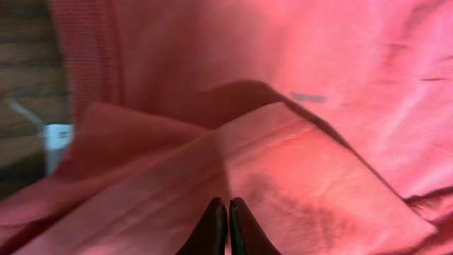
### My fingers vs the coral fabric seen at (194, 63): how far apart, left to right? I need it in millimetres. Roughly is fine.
16 mm to the left

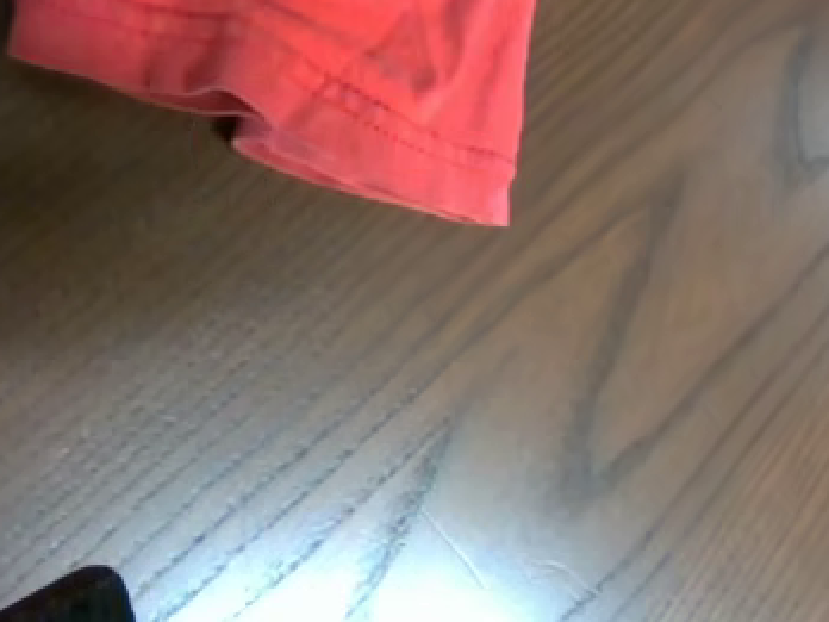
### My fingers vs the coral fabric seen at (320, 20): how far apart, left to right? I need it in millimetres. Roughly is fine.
42 mm to the left

